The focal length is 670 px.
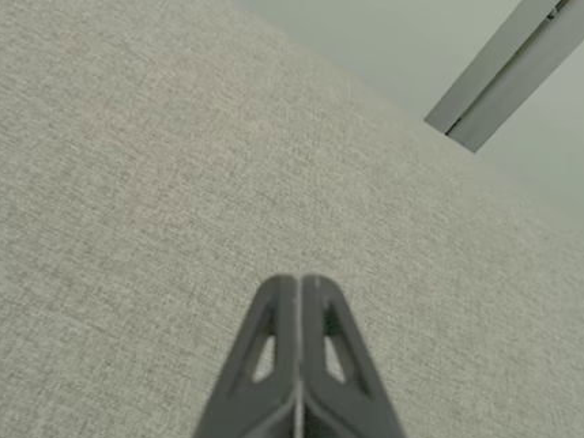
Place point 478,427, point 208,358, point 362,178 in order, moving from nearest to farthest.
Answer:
point 208,358 → point 478,427 → point 362,178

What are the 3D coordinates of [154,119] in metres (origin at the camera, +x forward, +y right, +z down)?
(0.272, -0.056, -0.041)

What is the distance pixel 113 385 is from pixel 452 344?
14.6 centimetres

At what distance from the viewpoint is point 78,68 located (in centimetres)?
27.0

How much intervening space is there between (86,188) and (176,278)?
4.5 centimetres

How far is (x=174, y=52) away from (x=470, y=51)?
1.561 feet

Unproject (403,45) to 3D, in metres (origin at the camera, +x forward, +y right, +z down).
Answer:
(0.721, 0.120, -0.186)

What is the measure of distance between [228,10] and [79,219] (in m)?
0.227

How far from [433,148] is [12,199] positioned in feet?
0.899

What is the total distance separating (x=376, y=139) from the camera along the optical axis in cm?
37.1

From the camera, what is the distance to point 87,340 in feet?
0.614

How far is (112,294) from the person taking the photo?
0.202m

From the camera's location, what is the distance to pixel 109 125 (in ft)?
0.834

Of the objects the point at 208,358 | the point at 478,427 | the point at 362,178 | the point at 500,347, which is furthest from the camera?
the point at 362,178

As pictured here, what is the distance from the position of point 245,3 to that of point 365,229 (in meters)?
0.491

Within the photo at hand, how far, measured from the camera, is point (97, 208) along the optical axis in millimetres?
222

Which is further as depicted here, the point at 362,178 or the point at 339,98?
the point at 339,98

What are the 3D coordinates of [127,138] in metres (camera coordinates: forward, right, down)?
(0.255, -0.063, -0.031)

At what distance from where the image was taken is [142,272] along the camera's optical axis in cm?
21.3

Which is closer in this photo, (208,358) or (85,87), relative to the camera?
(208,358)

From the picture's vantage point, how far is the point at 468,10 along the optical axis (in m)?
0.692

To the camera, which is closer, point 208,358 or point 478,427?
point 208,358

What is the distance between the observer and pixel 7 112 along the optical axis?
0.761 feet
